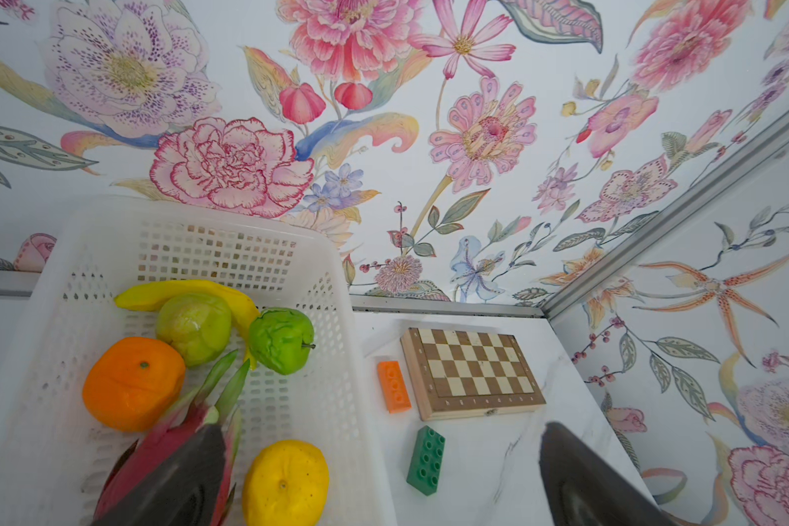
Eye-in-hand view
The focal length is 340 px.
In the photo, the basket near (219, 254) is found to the left of the gripper.
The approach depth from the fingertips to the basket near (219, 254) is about 11.9 in.
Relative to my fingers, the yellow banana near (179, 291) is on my left.
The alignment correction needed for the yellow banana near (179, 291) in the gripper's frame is 8.7 in left and 4.5 in down.
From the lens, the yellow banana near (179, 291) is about 14.6 in away.
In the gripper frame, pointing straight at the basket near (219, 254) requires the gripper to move down.
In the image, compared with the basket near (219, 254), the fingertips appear lower.
